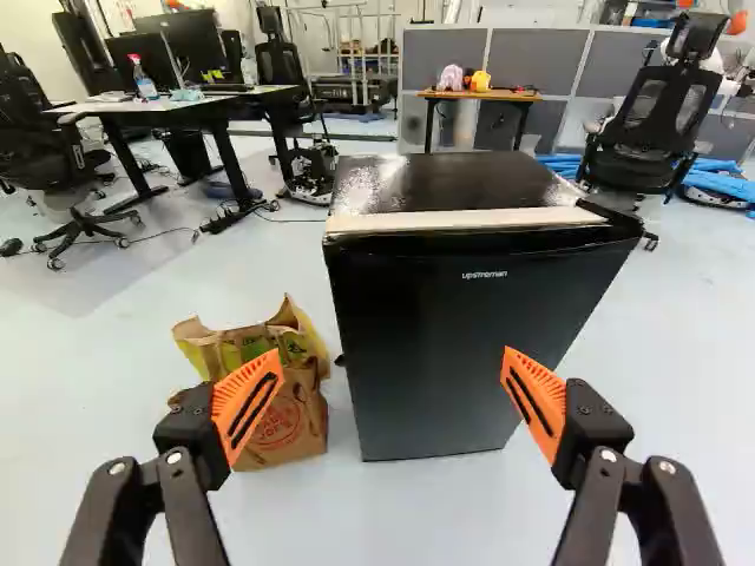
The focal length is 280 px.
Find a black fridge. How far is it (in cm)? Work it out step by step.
Location: (454, 331)
Edges: (335, 311), (602, 295)
Apparent size = sqrt((602 - 335)^2 + (311 - 295)^2) = 267 px
True size: about 43.7 cm
Distance = focal length * true size / apparent size = 280 * 43.7 / 267 = 45.8 cm
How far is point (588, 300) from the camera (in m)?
0.462
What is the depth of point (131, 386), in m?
1.048
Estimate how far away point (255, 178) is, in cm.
277.4
